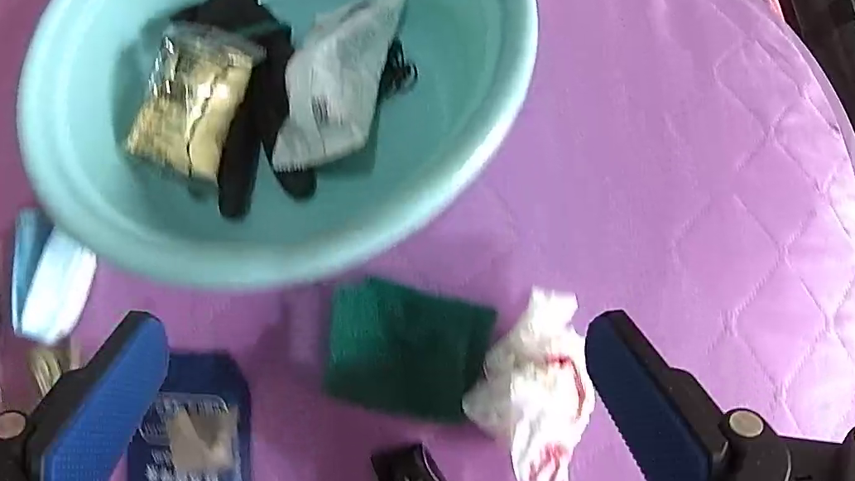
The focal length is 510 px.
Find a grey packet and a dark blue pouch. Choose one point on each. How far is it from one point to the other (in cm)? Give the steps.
Grey packet: at (339, 74), depth ≈ 25.9 cm
Dark blue pouch: at (195, 465), depth ≈ 21.3 cm
Gap in the image plane ≈ 21.1 cm
Depth gap = 25.9 - 21.3 = 4.6 cm
Straight-line distance = √(gap in the image plane² + depth gap²) = √(21.1² + 4.6²) = 21.6 cm
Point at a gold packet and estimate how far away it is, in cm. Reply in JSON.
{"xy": [189, 108], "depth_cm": 26.1}
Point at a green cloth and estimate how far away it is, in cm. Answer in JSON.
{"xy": [401, 348], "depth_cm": 23.9}
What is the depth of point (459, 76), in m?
0.28
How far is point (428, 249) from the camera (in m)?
0.27
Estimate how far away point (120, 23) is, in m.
0.29
